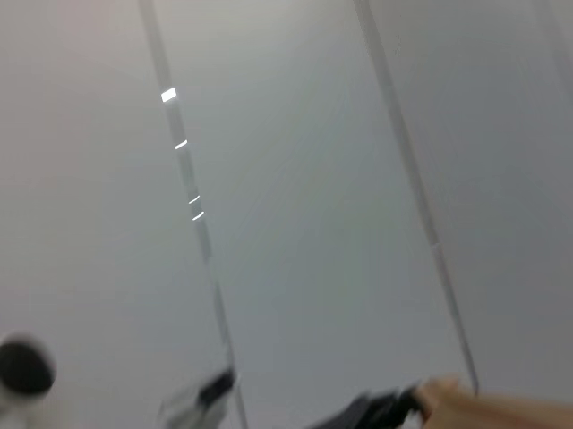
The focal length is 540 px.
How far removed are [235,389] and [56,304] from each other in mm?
308

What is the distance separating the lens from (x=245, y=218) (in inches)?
36.70

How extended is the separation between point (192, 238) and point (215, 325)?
15.0 cm

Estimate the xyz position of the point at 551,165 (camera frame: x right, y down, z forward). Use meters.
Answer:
(0.374, -0.072, 0.790)

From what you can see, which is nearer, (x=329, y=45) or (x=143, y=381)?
(x=143, y=381)

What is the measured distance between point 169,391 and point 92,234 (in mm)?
278

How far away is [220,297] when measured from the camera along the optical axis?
0.90 meters

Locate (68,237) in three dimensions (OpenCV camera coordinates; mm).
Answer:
(-357, 34, 870)

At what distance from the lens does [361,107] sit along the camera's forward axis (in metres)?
1.02

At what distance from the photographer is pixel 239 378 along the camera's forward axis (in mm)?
877

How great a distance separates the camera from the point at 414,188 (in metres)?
1.00

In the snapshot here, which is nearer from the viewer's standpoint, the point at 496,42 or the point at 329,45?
the point at 496,42

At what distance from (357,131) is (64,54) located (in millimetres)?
529

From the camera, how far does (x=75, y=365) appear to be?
833mm

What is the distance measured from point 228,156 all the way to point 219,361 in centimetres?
34.7

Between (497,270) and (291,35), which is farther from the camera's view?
(291,35)

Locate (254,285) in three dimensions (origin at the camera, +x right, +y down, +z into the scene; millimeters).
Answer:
(-64, 118, 911)

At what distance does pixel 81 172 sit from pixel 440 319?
0.66 m

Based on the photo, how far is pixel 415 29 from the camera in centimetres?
100.9

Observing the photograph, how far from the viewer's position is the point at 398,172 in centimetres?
100.7

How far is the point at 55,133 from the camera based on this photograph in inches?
35.49
